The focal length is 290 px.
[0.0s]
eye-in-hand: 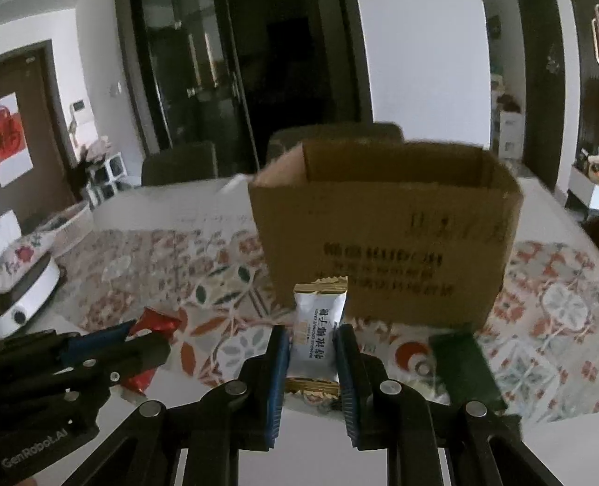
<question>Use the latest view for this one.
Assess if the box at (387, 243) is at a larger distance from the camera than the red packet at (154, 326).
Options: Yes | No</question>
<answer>Yes</answer>
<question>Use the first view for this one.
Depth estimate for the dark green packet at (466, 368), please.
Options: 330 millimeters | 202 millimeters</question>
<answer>202 millimeters</answer>
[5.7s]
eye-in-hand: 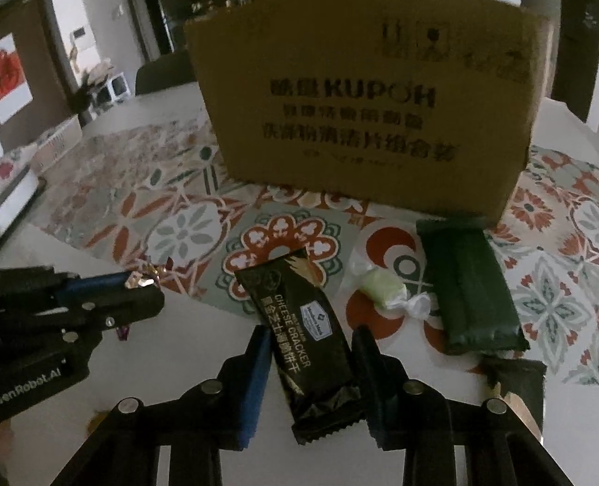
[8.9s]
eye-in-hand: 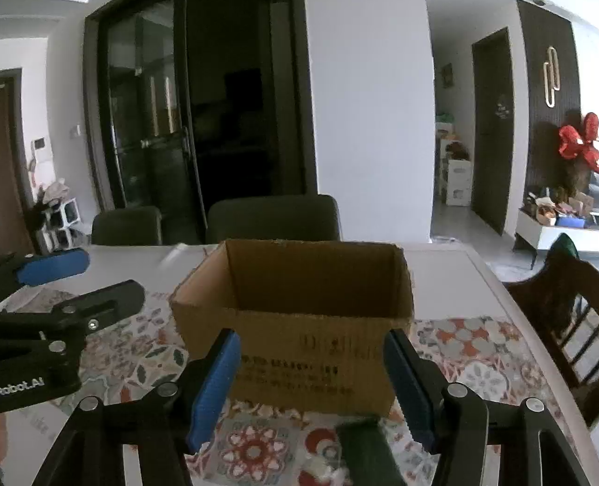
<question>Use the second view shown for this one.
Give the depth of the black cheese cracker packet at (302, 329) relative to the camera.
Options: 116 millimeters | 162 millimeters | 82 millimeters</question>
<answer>116 millimeters</answer>
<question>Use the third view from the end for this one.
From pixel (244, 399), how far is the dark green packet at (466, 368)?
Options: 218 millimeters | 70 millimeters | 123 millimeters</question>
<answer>218 millimeters</answer>
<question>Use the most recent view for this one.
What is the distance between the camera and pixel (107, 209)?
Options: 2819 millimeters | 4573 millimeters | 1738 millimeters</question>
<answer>1738 millimeters</answer>
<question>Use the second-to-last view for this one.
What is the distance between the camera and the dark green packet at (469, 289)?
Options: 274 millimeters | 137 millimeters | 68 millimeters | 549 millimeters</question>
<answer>137 millimeters</answer>
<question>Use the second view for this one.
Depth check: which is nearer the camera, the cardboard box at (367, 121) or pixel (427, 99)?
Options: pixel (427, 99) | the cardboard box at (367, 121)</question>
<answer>pixel (427, 99)</answer>
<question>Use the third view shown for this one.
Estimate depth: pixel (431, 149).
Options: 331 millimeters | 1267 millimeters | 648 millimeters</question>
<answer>1267 millimeters</answer>
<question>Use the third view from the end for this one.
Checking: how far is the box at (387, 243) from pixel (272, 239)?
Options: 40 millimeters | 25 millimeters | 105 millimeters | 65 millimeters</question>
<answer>105 millimeters</answer>
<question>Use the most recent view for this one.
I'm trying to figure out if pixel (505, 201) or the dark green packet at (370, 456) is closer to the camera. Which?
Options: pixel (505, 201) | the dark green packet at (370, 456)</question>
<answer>the dark green packet at (370, 456)</answer>
